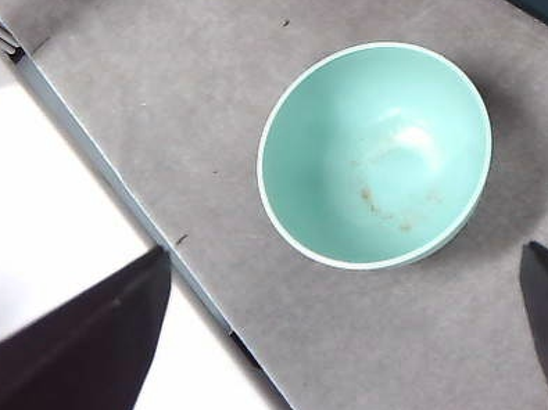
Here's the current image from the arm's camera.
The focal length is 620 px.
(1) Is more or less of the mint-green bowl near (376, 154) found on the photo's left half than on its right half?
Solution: less
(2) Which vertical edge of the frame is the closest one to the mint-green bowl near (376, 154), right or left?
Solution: right
